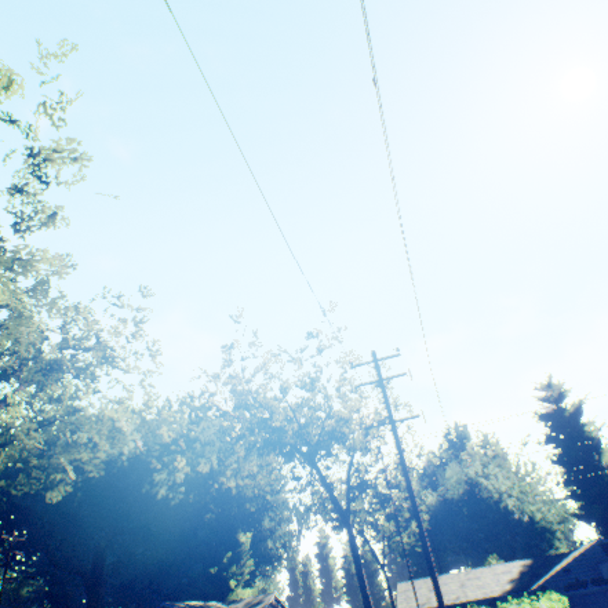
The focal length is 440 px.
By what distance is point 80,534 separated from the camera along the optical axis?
2103 inches

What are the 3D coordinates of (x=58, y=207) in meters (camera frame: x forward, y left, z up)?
(15.61, 8.70, 3.37)

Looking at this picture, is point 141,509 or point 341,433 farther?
point 141,509

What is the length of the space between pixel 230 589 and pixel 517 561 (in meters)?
35.9

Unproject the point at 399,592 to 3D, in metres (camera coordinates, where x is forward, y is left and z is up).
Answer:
(39.78, -8.57, -26.15)

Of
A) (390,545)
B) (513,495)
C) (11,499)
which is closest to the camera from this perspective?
(390,545)

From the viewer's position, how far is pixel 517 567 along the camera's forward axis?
128 feet

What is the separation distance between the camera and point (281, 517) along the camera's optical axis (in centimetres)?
7004

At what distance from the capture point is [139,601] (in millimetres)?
62114

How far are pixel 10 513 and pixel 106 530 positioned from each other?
13671 millimetres

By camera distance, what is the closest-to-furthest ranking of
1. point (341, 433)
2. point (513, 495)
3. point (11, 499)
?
point (341, 433)
point (11, 499)
point (513, 495)

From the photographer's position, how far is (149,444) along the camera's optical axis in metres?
70.7

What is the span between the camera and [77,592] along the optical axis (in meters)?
67.5

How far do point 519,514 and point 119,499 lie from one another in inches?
2091

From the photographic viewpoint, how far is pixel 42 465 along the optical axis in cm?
1648

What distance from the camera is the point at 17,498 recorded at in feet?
211

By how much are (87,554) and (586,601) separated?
170 feet

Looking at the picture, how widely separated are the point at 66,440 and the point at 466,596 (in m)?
51.2

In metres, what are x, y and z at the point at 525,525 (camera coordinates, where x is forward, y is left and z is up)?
(59.63, -29.99, -30.19)

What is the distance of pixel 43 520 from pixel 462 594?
170 ft

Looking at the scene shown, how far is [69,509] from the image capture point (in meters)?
53.4

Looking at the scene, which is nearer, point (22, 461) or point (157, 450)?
point (22, 461)

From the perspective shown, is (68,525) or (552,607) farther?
(68,525)
